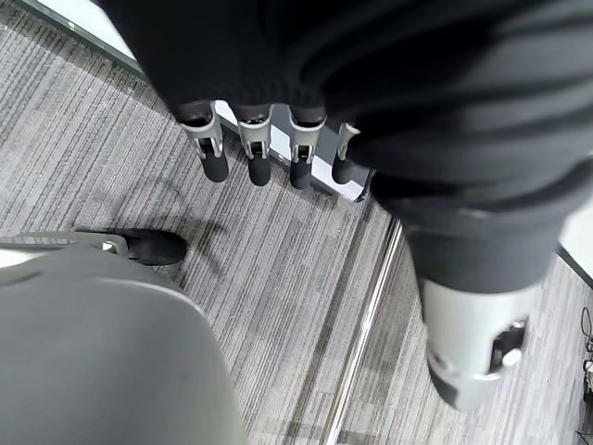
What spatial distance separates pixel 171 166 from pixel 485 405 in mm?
1237

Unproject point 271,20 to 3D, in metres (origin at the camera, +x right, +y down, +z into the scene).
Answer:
(-0.005, -0.037, 0.050)

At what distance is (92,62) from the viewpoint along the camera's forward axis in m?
0.482

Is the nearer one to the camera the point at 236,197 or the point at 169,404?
the point at 169,404

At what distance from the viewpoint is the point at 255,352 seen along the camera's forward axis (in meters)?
0.620

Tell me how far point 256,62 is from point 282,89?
0.036ft

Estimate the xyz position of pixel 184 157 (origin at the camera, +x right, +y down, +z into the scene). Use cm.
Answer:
(-22.2, -15.7, 55.0)

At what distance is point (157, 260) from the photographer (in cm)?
51.3

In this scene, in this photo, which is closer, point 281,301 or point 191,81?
point 191,81

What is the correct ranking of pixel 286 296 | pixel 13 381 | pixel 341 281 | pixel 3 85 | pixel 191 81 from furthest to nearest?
pixel 341 281, pixel 286 296, pixel 3 85, pixel 13 381, pixel 191 81

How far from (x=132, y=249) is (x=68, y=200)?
0.414 ft

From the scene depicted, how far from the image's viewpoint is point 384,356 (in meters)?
0.797

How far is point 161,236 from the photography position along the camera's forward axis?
52.1 cm

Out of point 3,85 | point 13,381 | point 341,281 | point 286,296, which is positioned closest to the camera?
point 13,381

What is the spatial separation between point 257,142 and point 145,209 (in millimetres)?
437

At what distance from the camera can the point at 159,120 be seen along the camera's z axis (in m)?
0.530

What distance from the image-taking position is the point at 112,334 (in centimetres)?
13.9

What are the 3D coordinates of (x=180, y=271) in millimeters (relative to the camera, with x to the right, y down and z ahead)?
(-230, 59, 548)

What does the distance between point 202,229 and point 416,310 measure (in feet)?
2.128

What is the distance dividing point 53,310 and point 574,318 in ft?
6.191

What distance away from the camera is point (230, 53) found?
6.2 centimetres

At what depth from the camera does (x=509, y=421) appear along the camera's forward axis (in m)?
1.087

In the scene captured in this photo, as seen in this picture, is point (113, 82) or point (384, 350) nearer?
point (113, 82)
